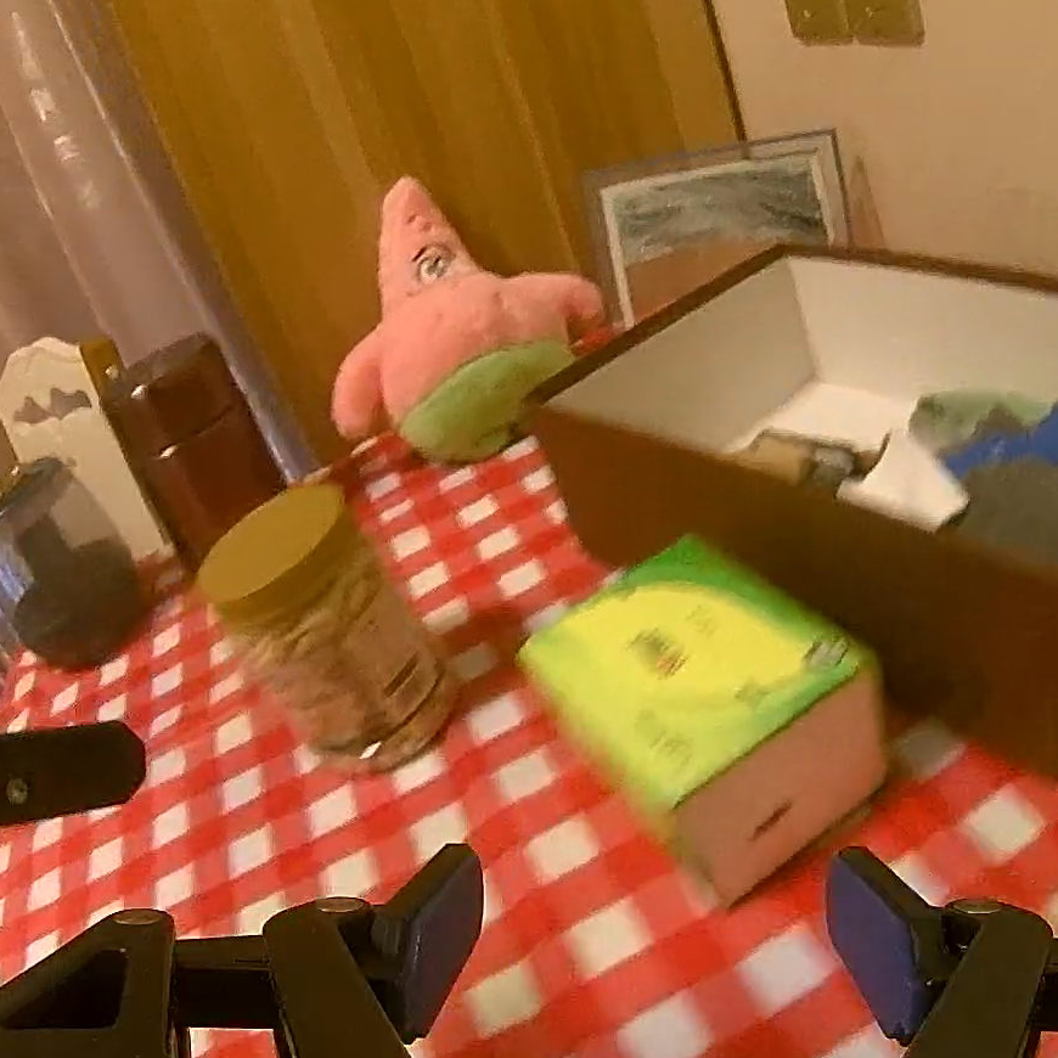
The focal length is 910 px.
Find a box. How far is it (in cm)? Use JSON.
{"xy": [727, 708], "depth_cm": 33.5}
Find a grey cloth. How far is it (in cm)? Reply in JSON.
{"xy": [1037, 511], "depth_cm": 40.1}
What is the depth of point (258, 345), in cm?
73.2
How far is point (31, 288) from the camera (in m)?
1.23
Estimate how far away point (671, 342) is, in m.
0.57
